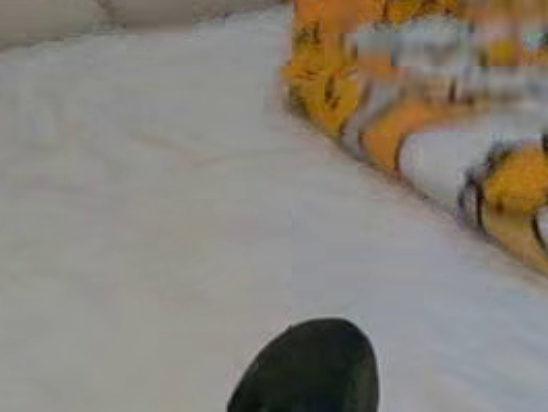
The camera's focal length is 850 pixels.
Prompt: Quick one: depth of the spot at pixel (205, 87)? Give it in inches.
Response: 37.8

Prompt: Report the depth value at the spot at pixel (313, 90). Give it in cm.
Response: 80.5

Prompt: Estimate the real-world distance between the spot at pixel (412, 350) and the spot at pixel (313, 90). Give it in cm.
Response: 38.4

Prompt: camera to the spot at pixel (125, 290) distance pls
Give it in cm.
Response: 58.6

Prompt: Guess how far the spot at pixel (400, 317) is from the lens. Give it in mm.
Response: 506

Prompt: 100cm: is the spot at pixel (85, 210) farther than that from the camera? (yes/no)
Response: no

